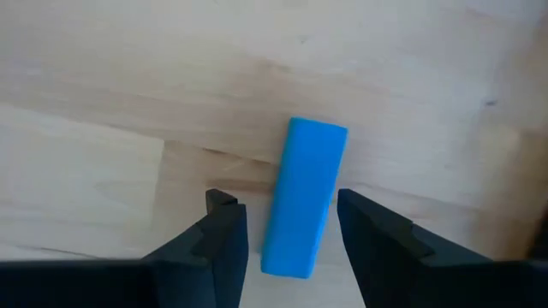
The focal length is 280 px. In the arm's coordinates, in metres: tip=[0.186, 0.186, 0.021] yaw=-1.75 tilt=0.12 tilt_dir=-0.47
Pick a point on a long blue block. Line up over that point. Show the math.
Long blue block: at (317, 138)
Where the gripper would land: (296, 188)
Offset right in the picture ≈ 0.009 m
Offset up in the picture ≈ 0.022 m
Picture right, in the arm's axes = (cos(yaw), sin(yaw)) = (cos(-1.75), sin(-1.75)) = (-0.178, -0.984)
Picture up, in the arm's axes = (-sin(yaw), cos(yaw)) = (0.984, -0.178)
Move = offset right · picture right + offset up · picture up = 0.009 · (-0.178, -0.984) + 0.022 · (0.984, -0.178) = (0.020, -0.013) m
New position = tip + move = (0.186, 0.186) + (0.020, -0.013) = (0.206, 0.173) m
Distance to move = √(0.020² + (-0.013)²) = 0.024 m
Lined up to begin with (within 0.02 m)? 0.024 ≥ 0.02, so no
